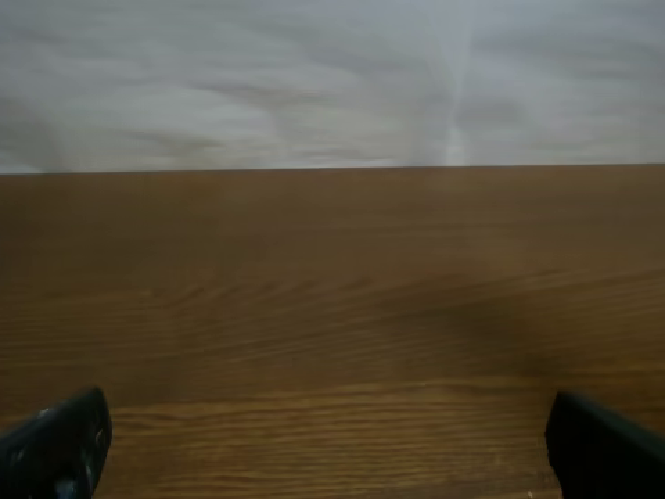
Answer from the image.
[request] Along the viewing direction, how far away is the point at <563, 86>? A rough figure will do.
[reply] 61 cm
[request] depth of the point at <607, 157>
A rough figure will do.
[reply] 68 cm
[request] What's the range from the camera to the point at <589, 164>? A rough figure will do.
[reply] 68 cm
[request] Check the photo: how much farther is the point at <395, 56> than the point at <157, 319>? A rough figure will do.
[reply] 21 cm
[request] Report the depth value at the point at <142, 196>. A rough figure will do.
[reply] 54 cm
